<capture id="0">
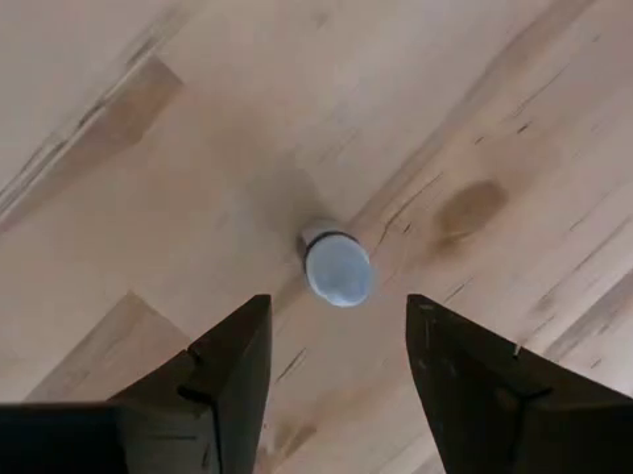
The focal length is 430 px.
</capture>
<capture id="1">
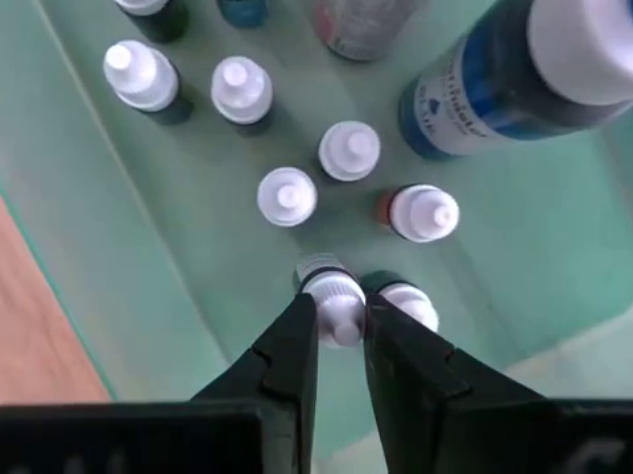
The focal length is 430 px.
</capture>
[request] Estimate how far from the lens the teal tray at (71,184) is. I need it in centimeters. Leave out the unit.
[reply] 16.0
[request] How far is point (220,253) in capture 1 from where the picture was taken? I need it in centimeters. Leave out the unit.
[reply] 16.8
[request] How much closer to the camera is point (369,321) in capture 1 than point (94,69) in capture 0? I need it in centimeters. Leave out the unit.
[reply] 3.9
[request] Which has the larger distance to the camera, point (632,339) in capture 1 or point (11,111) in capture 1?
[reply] point (632,339) in capture 1
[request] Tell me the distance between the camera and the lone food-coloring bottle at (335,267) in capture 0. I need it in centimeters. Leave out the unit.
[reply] 11.7
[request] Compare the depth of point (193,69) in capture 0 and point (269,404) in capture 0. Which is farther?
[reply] point (269,404) in capture 0
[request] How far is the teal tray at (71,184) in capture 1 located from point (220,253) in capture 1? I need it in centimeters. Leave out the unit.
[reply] 6.3
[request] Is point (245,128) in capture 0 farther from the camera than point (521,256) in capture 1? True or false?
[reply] False
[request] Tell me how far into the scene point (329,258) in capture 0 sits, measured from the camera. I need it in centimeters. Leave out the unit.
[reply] 11.8
